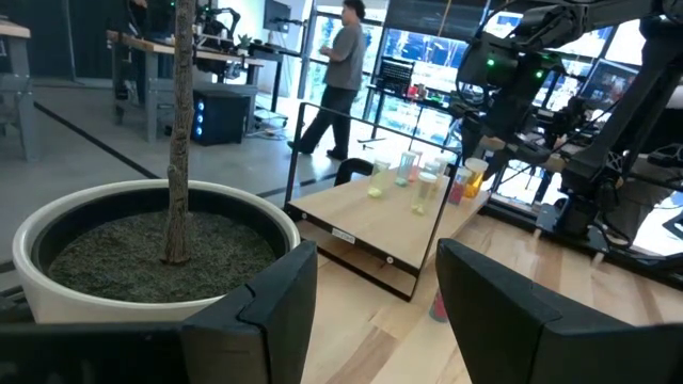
**If you counted objects on each side of the photo's vertical midline, which side's count, right or left, would leave out the potted plant at pixel x=122, y=261?**
right

**Would at least one of these be false in the camera view: 'the potted plant at pixel x=122, y=261 is right of the gripper', 'the gripper is left of the potted plant at pixel x=122, y=261'?**
yes

**Sorting the image centre and the round white plant pot at pixel x=60, y=305 by x descending, which comes first, the centre or the object?**
the centre

